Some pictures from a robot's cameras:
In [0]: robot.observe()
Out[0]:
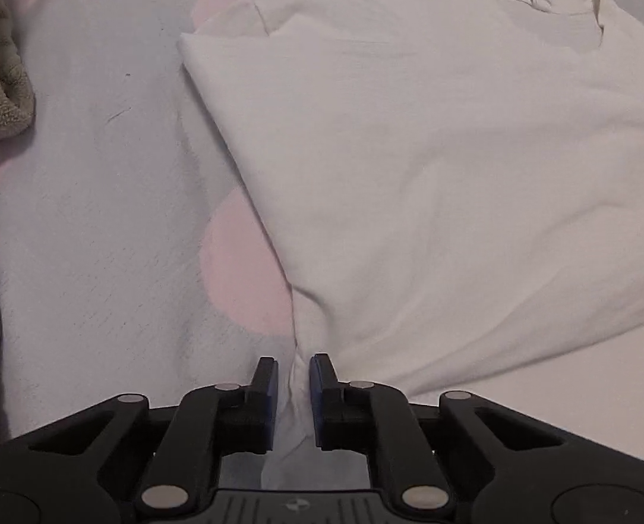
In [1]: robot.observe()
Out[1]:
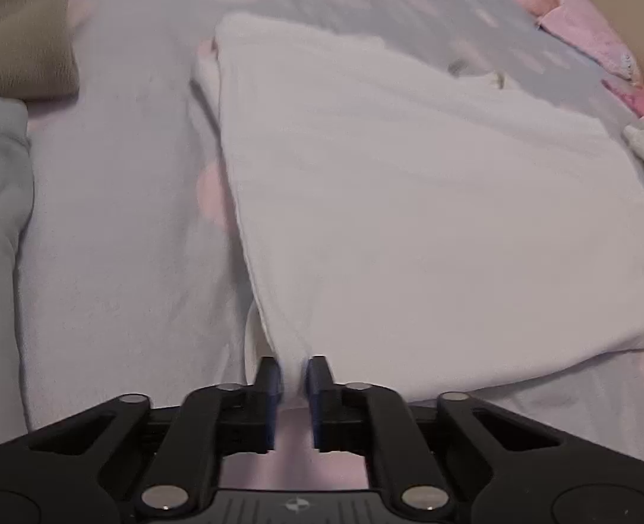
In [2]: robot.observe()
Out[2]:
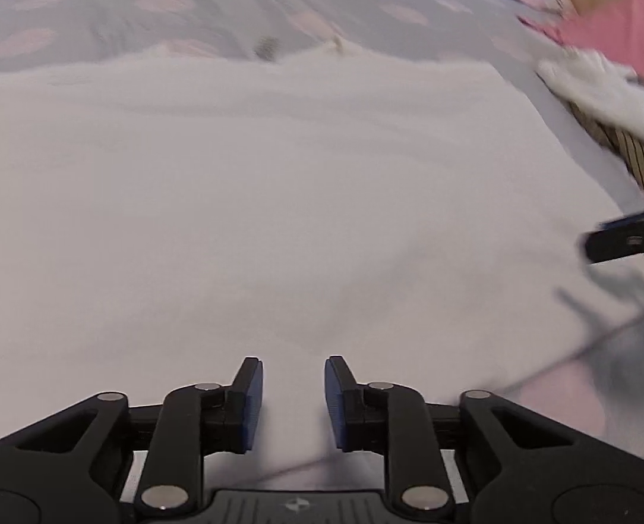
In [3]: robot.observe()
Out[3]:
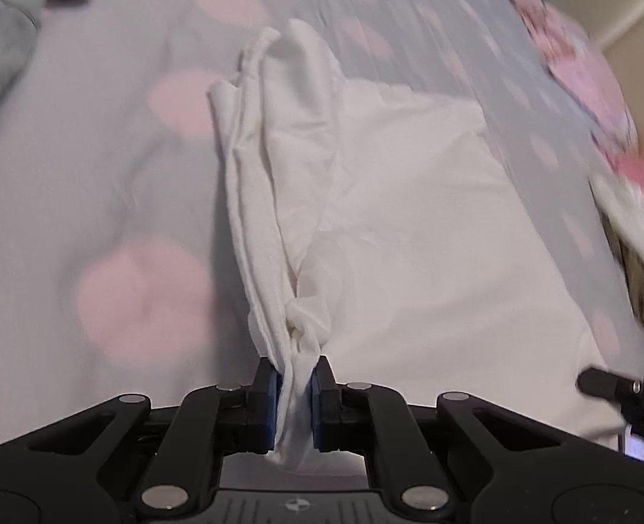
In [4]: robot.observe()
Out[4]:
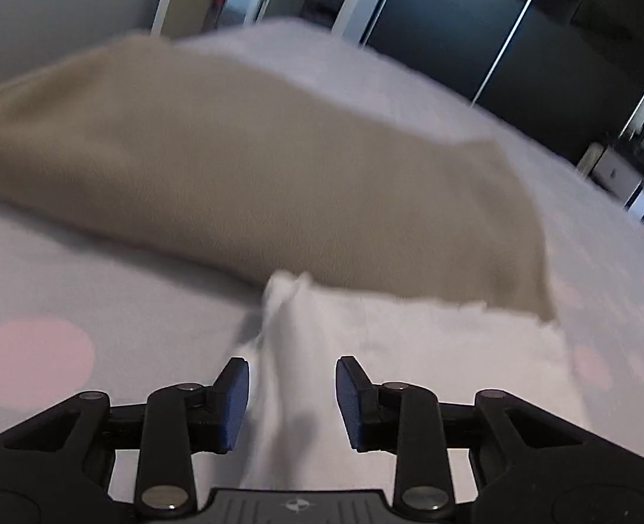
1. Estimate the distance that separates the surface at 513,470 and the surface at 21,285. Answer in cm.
27.2 centimetres.
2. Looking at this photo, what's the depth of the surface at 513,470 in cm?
6.3 centimetres.
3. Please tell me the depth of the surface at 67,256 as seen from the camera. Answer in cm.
25.9 centimetres.
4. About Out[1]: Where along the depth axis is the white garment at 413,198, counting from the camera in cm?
25.6 centimetres.
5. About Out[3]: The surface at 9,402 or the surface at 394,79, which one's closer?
The surface at 9,402.
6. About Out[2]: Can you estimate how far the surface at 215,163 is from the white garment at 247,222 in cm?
5.4 centimetres.
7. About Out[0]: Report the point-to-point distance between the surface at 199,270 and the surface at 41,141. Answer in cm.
10.6 centimetres.
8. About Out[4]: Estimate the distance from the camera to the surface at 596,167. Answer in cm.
194.7 centimetres.
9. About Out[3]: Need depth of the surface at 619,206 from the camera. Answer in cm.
60.0 centimetres.
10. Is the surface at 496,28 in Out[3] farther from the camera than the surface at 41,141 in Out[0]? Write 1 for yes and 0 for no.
1
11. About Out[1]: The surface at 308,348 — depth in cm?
17.1 centimetres.
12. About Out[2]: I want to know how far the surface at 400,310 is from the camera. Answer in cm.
23.7 centimetres.
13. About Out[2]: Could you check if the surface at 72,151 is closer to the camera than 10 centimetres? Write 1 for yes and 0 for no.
0
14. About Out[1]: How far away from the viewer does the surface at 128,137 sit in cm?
24.0 centimetres.
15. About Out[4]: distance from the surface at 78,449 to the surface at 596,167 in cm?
244.2 centimetres.
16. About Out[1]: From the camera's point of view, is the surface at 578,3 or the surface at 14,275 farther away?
The surface at 578,3.
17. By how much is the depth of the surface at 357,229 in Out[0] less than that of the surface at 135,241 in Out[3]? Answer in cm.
4.7 centimetres.
